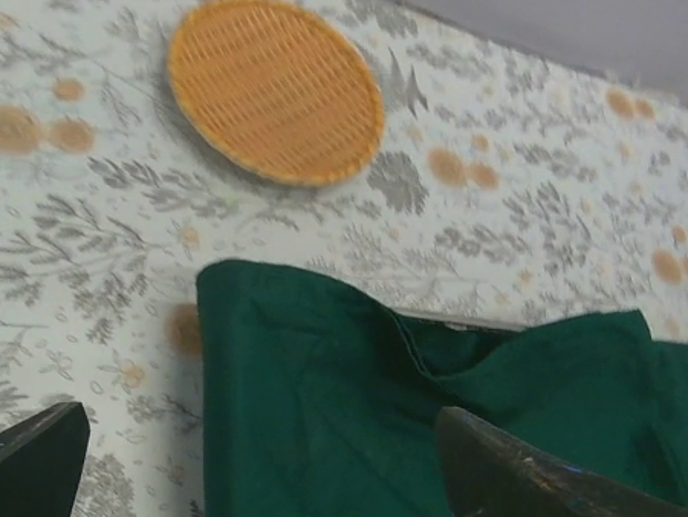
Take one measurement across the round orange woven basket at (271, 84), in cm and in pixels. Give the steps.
Physical size ≈ 17.7 cm
Opposite edges: (186, 16), (366, 163)
Size in pixels = √((366 − 186)² + (163 − 16)²) = 232 px
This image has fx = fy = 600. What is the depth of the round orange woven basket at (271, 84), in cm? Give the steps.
Depth = focal length × physical size / size in pixels = 600 × 17.7 / 232 = 45.8 cm
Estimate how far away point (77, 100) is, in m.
0.42
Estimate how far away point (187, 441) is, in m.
0.37
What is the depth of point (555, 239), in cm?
54.8
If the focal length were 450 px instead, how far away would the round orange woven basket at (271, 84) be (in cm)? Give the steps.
Depth = focal length × physical size / size in pixels = 450 × 17.7 / 232 = 34.3 cm
